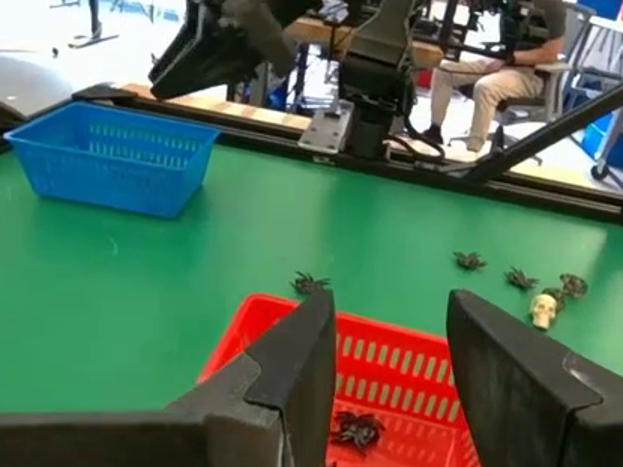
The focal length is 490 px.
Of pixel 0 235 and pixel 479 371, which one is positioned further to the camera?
pixel 0 235

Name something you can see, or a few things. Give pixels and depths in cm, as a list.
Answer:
- red tray (373,367): 28.4 cm

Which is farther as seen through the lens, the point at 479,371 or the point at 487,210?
the point at 487,210

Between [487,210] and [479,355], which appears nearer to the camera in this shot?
[479,355]

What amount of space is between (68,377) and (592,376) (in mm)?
287

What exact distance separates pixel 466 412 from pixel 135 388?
0.24 meters

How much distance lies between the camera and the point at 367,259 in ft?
1.46

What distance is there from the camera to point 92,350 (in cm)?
30.4

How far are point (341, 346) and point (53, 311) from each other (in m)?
0.19

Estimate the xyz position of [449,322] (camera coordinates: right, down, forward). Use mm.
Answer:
(32, 20, 109)

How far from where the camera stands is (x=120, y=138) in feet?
1.69

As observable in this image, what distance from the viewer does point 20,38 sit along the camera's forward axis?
135.85 inches

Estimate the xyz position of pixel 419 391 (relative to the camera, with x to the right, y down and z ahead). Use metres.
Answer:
(0.064, 0.093, 0.284)

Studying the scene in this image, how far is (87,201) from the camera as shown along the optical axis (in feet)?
1.46

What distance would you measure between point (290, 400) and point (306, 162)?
57.4cm

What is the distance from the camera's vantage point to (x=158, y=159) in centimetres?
51.6

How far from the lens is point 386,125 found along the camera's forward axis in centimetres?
60.3

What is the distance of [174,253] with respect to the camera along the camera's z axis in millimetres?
409
